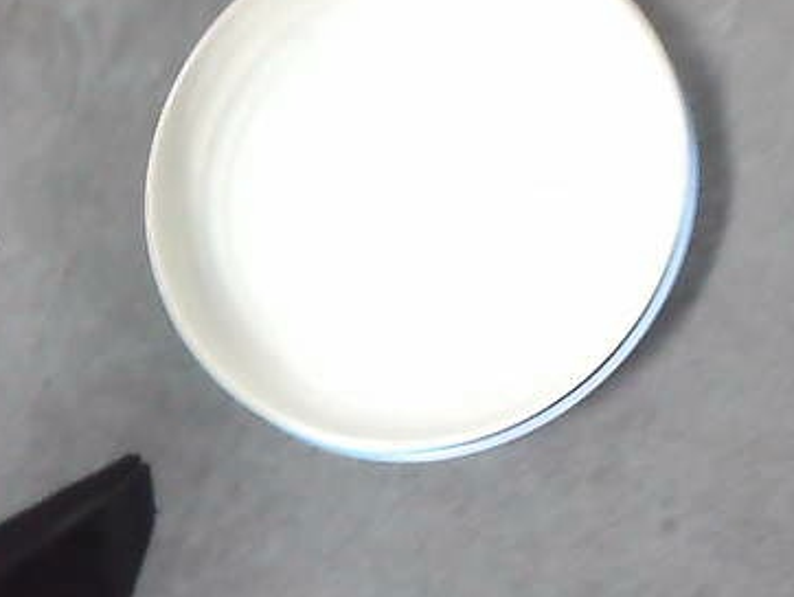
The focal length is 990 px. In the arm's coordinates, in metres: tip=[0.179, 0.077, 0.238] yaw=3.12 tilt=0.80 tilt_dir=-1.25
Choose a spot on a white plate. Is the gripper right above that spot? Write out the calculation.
White plate: at (415, 183)
Spot straight below the gripper: (733, 578)
Gap right in the image ≈ -0.112 m
Gap up in the image ≈ 0.148 m
Image right, in the arm's axes = (cos(yaw), sin(yaw)) = (cos(3.12), sin(3.12)) = (-1.000, 0.022)
Image up, in the arm's axes = (-sin(yaw), cos(yaw)) = (-0.022, -1.000)
Move = gap right × image right + gap up × image up = -0.112 × (-1.000, 0.022) + 0.148 × (-0.022, -1.000) = (0.109, -0.150) m
Goal = tip + move = (0.179, 0.077) + (0.109, -0.150) = (0.288, -0.073) m
Length of the move = √(0.109² + (-0.150)²) = 0.185 m
Lined up (within 0.02 m)? 0.185 ≥ 0.02, so no
